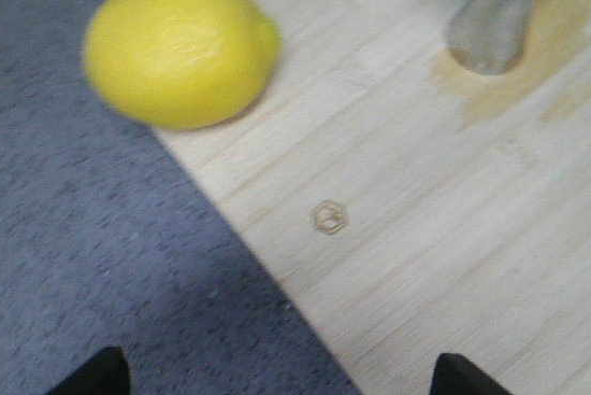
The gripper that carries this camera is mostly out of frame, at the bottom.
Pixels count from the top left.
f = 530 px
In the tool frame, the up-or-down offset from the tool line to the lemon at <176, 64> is 62 mm up.
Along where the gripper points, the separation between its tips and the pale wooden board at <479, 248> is 134 mm.
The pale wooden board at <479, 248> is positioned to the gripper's right.
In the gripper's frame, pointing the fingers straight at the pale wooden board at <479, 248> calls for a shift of 95 mm right and 21 mm down.
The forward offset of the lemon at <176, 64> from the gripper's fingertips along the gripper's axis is 128 mm.
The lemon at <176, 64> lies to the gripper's left.
